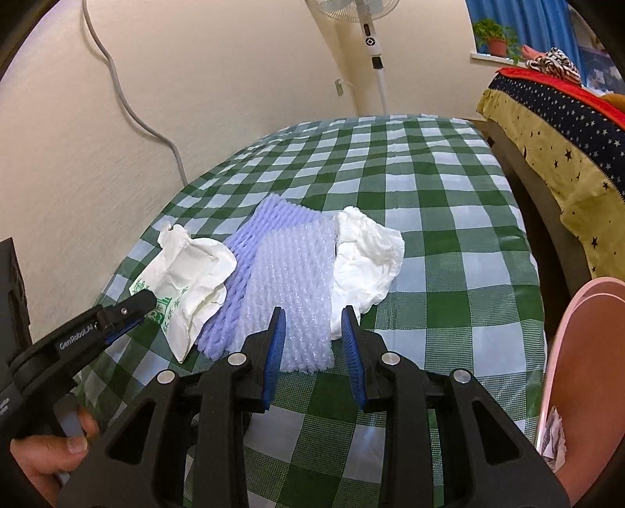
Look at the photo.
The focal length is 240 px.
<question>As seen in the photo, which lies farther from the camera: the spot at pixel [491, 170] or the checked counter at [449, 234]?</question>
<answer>spot at pixel [491, 170]</answer>
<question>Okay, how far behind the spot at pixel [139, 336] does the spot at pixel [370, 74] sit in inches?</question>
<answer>34.2</answer>
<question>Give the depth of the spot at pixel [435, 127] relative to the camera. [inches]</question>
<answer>12.5</answer>
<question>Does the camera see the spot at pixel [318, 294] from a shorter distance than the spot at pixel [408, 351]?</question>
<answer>no</answer>
